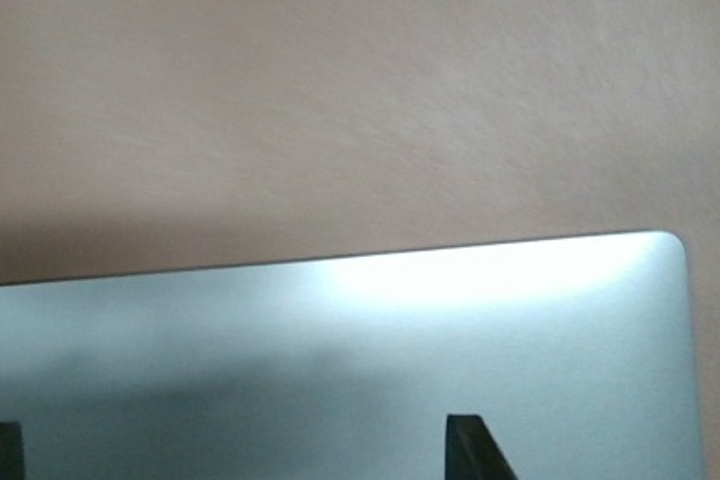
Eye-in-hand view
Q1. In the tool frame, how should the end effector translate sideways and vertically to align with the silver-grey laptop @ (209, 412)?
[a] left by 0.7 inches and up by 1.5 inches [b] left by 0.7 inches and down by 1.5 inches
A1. b

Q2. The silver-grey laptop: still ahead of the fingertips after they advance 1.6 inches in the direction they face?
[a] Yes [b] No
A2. a

